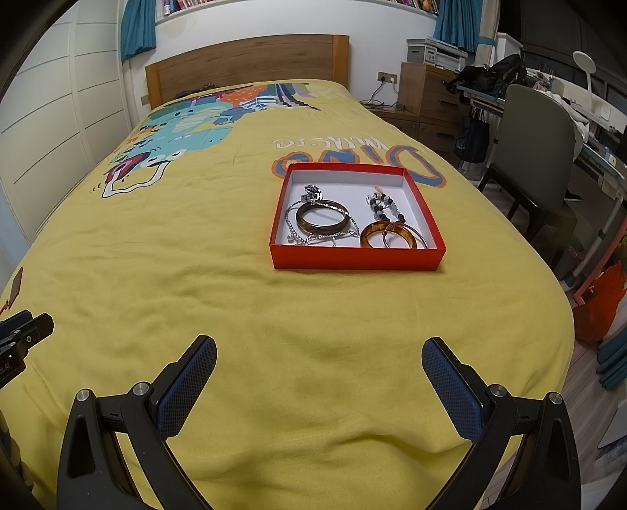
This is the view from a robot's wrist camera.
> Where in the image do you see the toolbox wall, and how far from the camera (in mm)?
I can't tell, because I don't see any toolbox wall.
